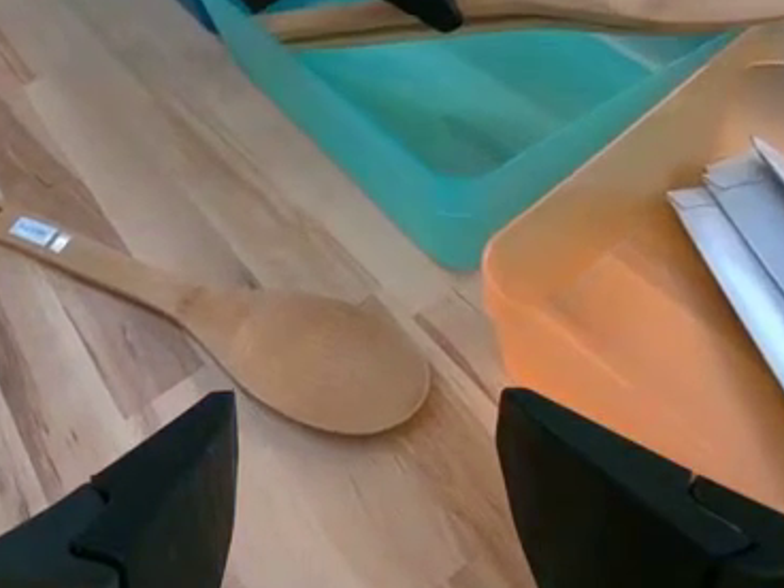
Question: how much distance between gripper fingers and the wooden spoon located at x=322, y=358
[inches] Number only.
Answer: 8

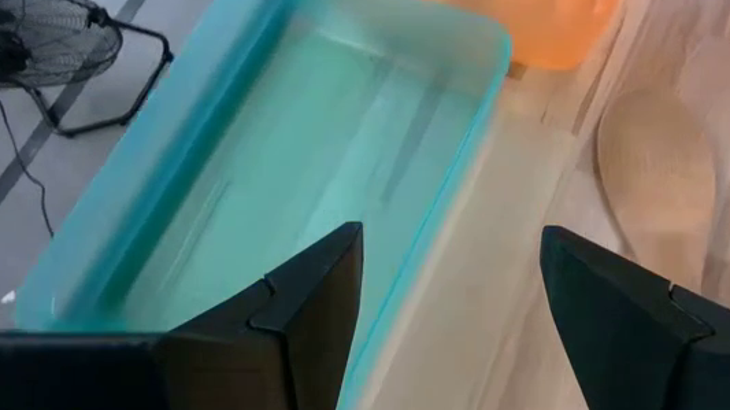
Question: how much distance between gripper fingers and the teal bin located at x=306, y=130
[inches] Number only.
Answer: 9

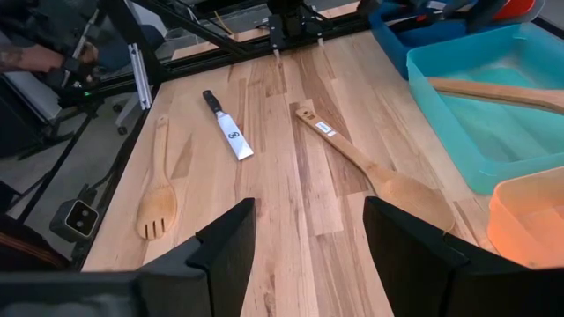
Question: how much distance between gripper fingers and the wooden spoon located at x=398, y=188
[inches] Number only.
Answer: 11

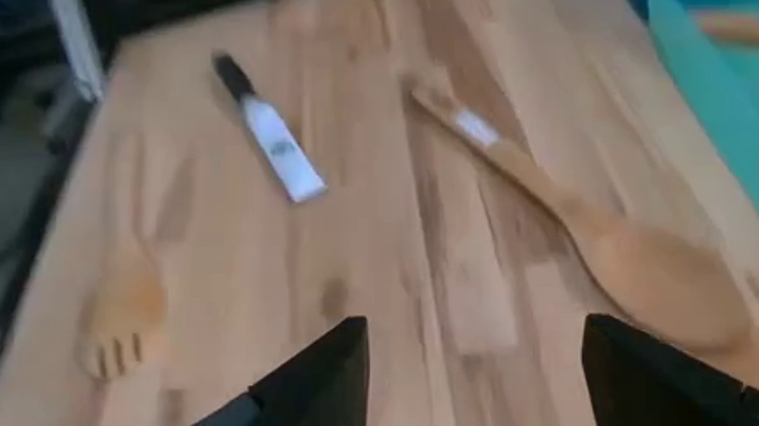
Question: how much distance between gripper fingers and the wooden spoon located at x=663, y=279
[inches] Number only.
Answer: 10

